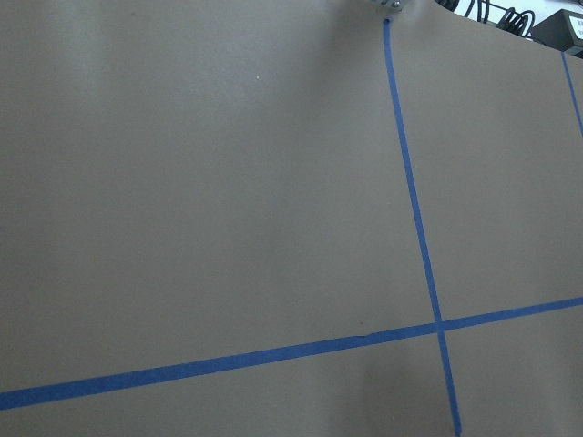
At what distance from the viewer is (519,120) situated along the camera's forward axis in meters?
0.587

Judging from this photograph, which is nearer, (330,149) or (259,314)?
(259,314)

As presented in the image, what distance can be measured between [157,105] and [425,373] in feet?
1.127

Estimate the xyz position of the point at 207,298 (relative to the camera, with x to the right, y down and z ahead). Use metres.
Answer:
(-0.064, 0.060, 0.323)

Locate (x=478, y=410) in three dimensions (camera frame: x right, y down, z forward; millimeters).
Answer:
(189, 192, 426)

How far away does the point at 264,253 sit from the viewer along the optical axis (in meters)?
0.355

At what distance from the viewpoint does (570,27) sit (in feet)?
2.703

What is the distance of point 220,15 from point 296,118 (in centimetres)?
11.6

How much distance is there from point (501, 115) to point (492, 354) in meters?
0.315

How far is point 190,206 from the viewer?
13.15 inches

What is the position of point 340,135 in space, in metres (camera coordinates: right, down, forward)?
(0.049, -0.086, 0.424)

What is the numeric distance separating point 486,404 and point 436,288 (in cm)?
12.9

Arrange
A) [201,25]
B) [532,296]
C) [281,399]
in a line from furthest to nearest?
[532,296], [201,25], [281,399]

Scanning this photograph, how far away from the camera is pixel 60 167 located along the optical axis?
29.6 centimetres

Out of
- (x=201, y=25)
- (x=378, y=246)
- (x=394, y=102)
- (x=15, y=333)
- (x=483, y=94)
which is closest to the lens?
(x=15, y=333)

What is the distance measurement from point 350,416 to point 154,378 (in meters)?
0.168

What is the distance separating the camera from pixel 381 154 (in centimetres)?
44.5

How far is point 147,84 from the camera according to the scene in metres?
0.340

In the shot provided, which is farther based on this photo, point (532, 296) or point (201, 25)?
point (532, 296)

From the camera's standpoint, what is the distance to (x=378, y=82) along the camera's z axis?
46.9 centimetres

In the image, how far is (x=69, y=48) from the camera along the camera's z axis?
317 mm

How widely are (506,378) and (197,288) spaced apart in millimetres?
355

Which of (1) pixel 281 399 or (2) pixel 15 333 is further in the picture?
(1) pixel 281 399
